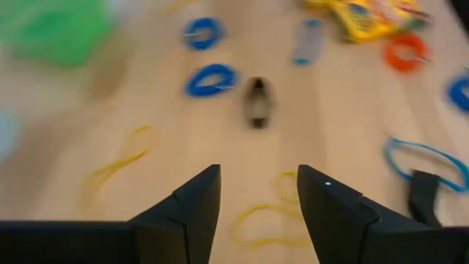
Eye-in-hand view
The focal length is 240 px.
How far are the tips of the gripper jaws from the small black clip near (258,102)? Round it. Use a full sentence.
The gap from the gripper tips to the small black clip near (258,102) is around 6 inches.
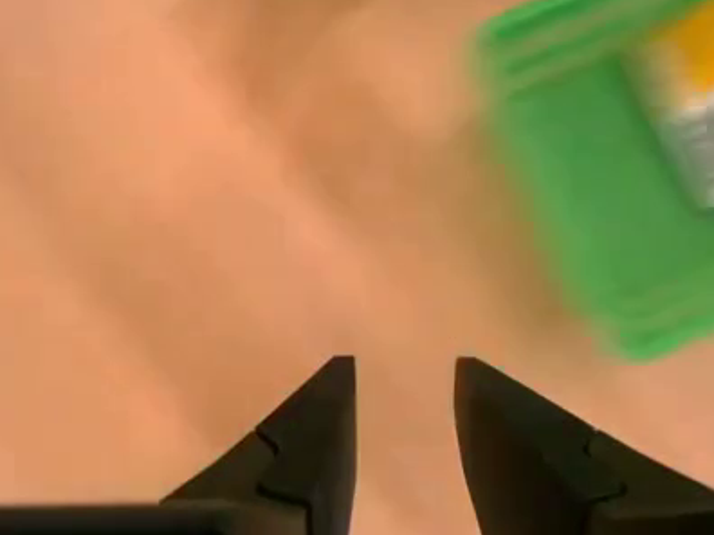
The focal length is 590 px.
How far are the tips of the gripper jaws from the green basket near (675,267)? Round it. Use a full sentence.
The gap from the gripper tips to the green basket near (675,267) is around 6 inches.
